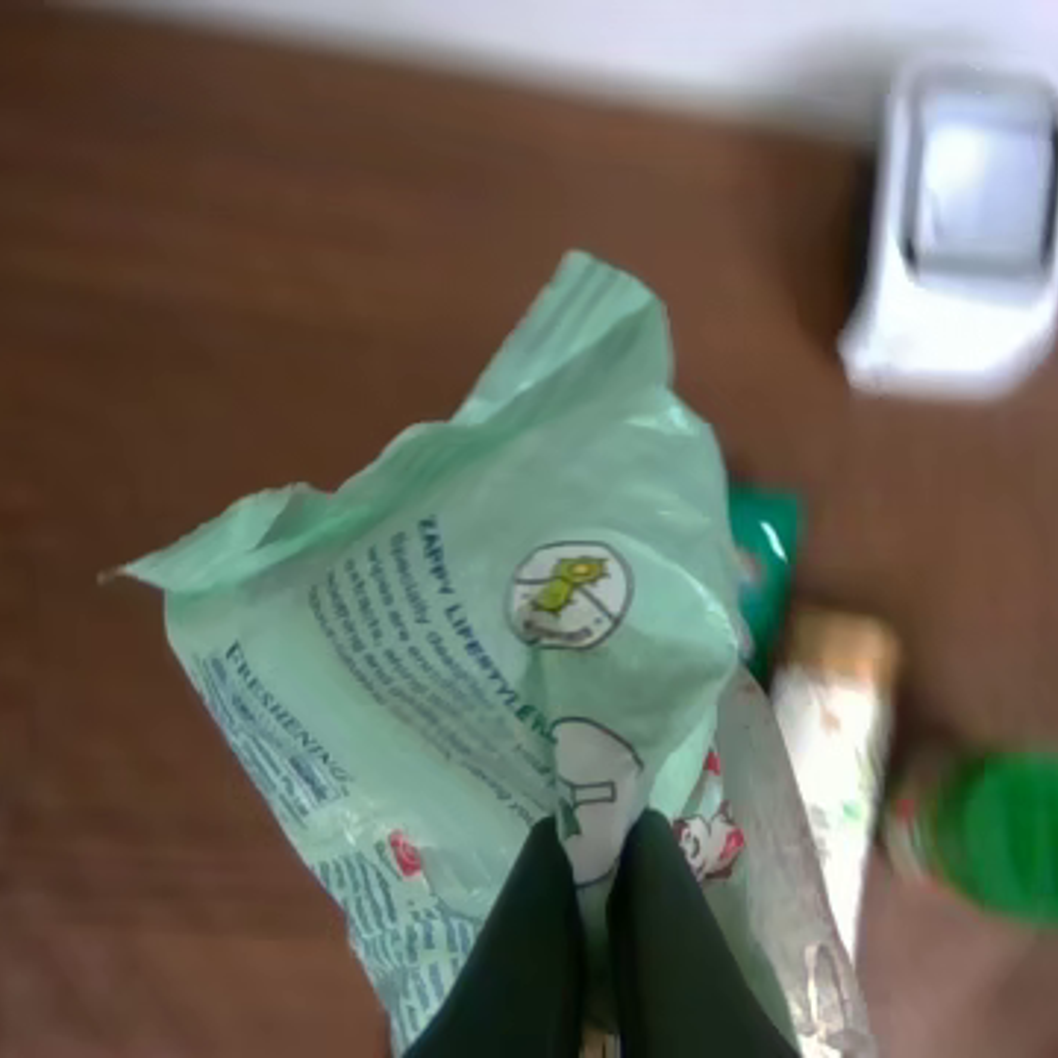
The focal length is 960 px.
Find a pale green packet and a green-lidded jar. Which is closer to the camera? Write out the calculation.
Pale green packet: pixel (454, 627), depth ≈ 10.0 cm
Green-lidded jar: pixel (1003, 824), depth ≈ 35.8 cm
Depths: 10.0 < 35.8
Closer to the camera: pale green packet
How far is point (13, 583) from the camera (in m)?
0.413
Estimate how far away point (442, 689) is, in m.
0.101
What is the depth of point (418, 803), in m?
0.105
